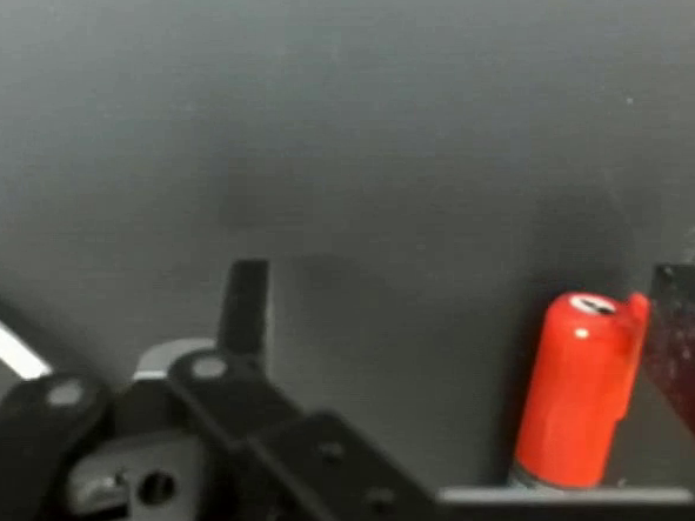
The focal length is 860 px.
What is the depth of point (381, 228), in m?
0.174
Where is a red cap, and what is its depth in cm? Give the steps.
Pixel: (593, 326)
Endpoints: (531, 375), (629, 397)
Size in pixels = √((629 − 531)² + (397 − 375)²) = 100 px
Real size ≈ 1.9 cm
Depth = focal length × real size / size in pixels = 860 × 1.9 / 100 = 16.3 cm
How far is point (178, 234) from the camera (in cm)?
17.4
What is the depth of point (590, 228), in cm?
17.5
